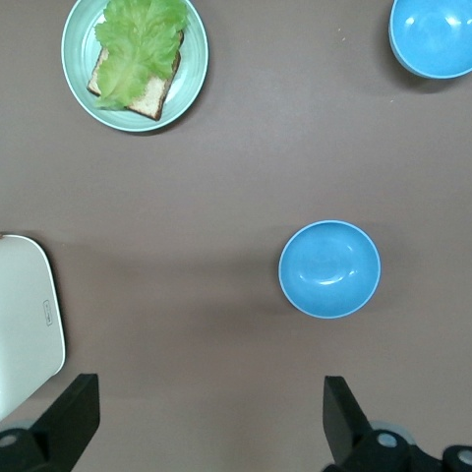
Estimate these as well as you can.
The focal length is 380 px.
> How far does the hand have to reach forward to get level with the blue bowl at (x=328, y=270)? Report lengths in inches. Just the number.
15.2
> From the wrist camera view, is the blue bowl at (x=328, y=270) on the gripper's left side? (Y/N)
N.
